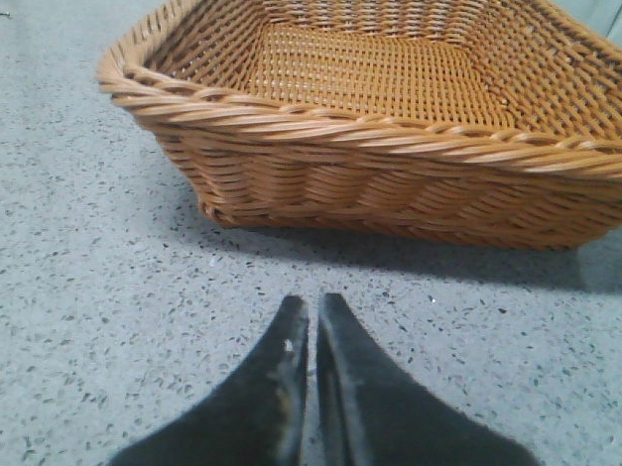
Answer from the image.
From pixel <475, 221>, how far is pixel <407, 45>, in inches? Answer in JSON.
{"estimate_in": 10.3}
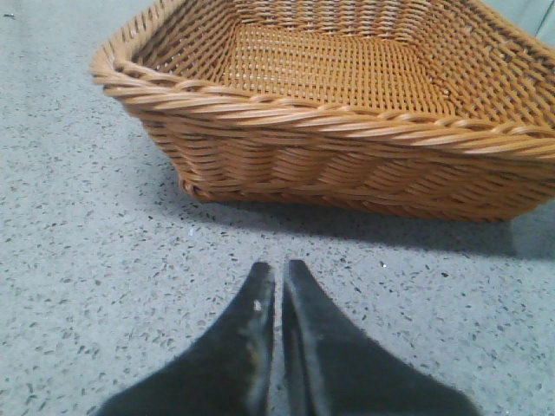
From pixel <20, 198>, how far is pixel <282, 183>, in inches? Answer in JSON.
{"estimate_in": 4.6}
